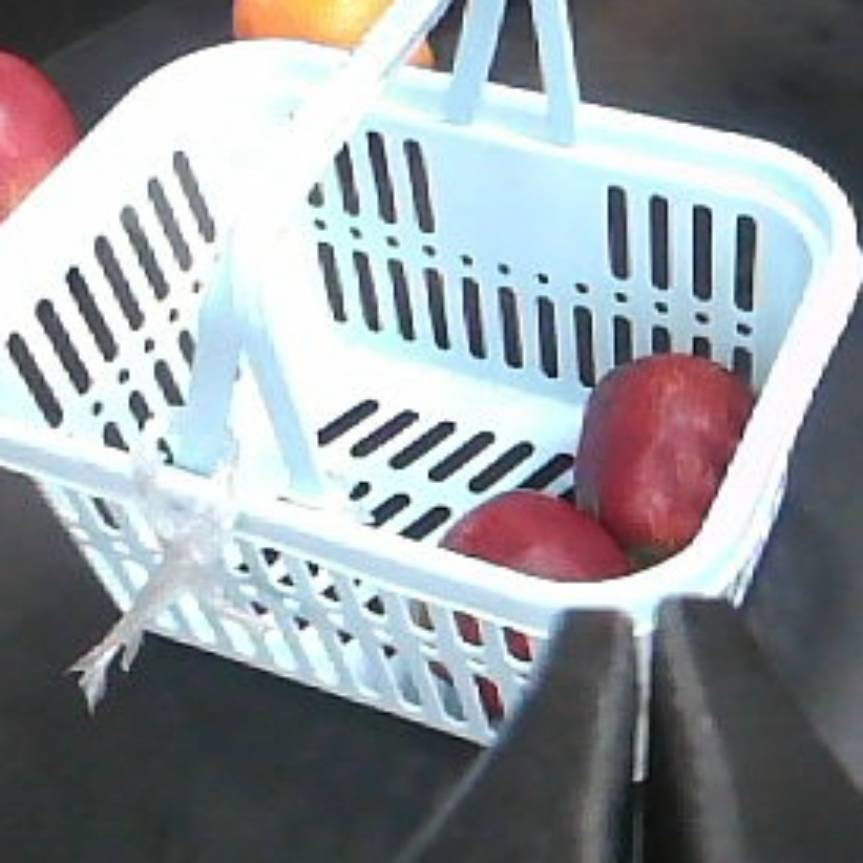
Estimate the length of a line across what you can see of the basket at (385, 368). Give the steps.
Physical size: about 27.1 cm
Endpoints: (75, 546), (776, 147)
Size in the image = sqrt((776 - 75)^2 + (546 - 147)^2) = 807 px
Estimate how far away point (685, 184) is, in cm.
53.5
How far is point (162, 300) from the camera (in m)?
0.589
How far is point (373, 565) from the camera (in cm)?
42.4
